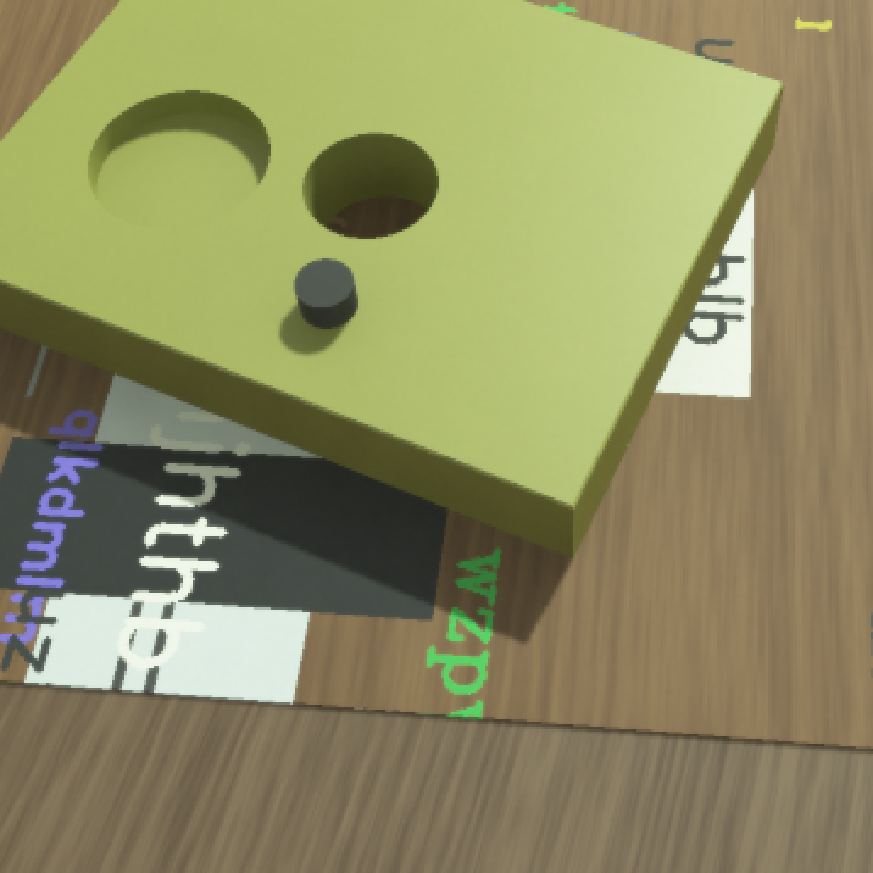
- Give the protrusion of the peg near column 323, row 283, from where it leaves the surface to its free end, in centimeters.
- 0.7cm
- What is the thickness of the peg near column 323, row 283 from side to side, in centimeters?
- 1.2cm
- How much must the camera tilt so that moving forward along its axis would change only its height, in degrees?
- 30°
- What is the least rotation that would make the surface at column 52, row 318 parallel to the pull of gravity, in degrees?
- 0°
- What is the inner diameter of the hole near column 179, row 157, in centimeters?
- 3.9cm
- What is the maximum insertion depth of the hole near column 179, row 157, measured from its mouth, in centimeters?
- 0.7cm
